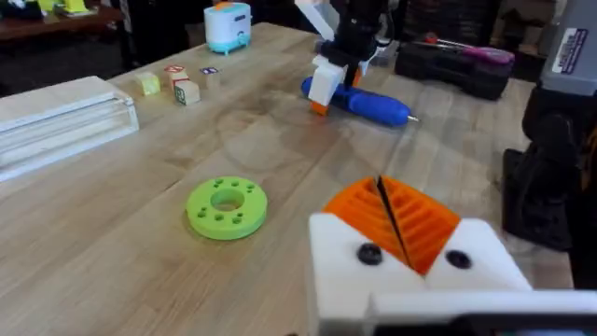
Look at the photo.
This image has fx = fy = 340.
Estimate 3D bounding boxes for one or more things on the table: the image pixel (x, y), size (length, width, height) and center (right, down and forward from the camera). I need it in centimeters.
1. green plastic disc: [222, 207]; [8.4, 8.2, 2.0]; [-7.9, 4.7, 38.2] cm

